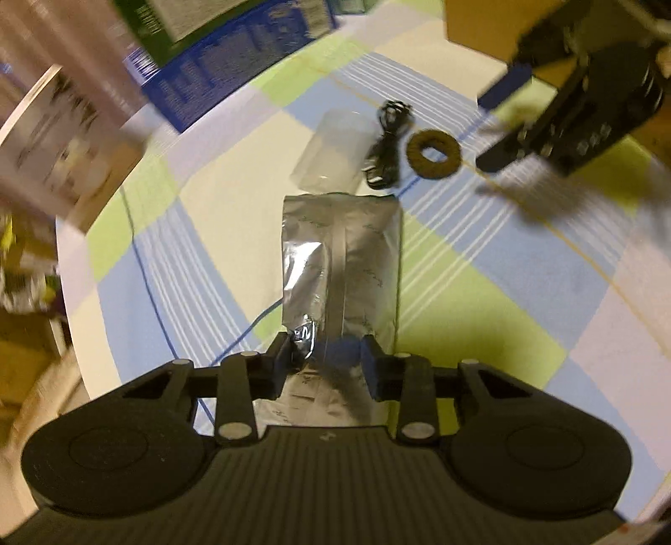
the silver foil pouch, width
Around 6.8 cm.

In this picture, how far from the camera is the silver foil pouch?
Around 17.5 cm.

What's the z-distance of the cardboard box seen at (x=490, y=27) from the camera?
Around 24.1 cm.

